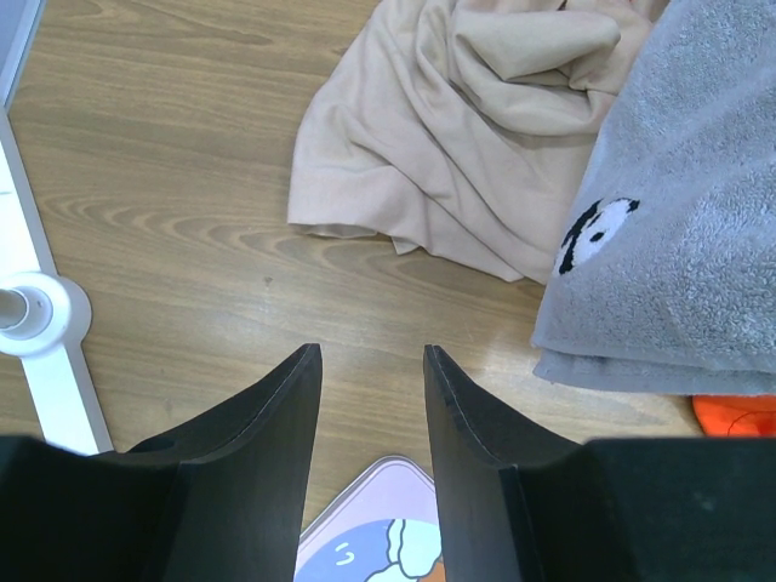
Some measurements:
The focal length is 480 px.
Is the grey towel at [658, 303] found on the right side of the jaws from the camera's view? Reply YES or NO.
YES
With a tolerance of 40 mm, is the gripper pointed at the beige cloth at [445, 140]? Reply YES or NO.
NO
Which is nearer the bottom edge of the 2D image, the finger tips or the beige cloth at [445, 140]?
the finger tips
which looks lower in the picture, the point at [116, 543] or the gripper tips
the point at [116, 543]
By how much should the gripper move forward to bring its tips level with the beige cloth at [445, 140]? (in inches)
9.1 in
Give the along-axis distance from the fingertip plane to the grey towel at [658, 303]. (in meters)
0.012 m
